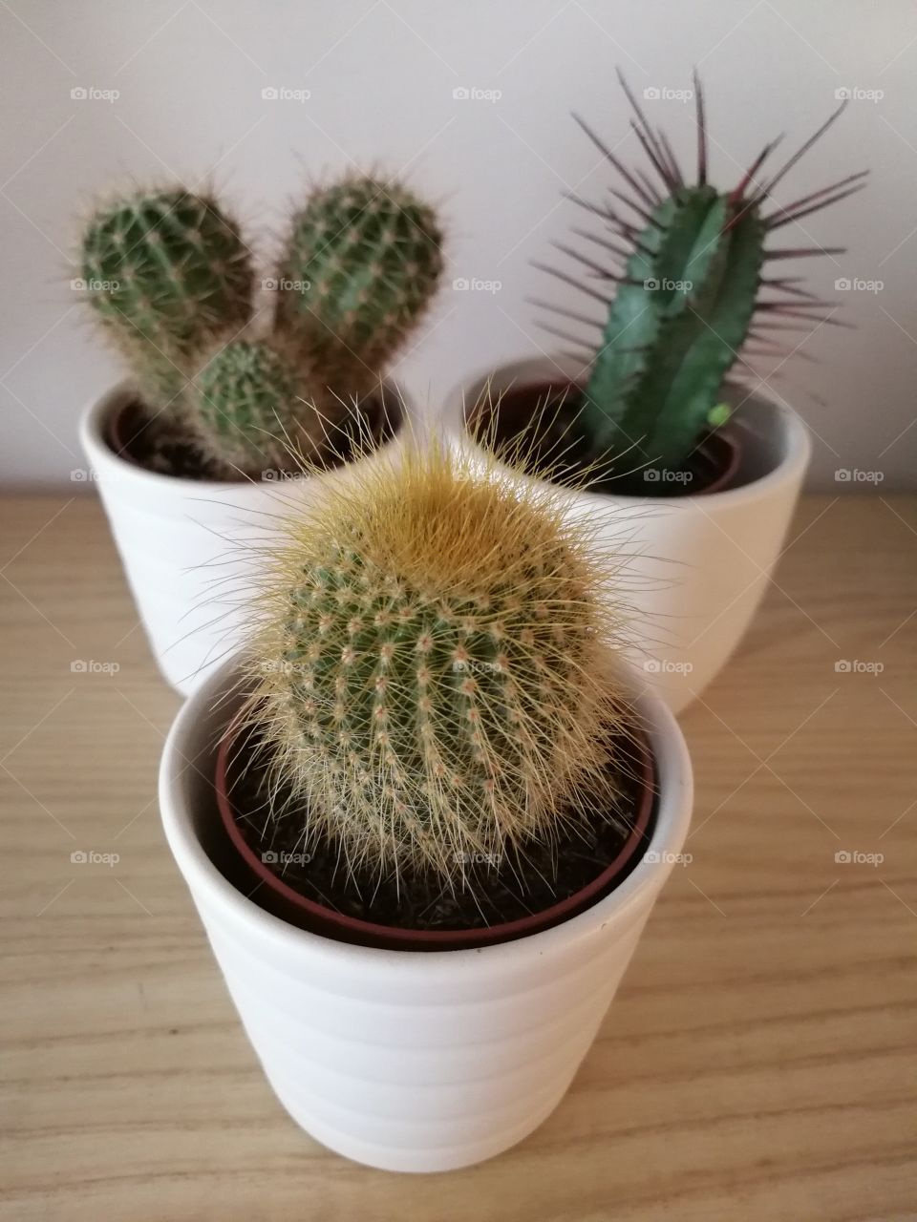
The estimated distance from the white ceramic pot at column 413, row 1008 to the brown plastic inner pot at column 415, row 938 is 0.9 cm.
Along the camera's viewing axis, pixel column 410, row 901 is 18.9 cm out.
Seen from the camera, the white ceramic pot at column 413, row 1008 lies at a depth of 16.5 cm.
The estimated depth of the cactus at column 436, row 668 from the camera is 16.6 cm.
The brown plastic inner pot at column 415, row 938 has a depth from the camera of 17.0 cm.
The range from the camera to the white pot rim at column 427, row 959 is 16.2 cm.
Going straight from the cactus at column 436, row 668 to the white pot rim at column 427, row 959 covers 3.7 cm.
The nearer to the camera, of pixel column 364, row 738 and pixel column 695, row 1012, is pixel column 364, row 738.
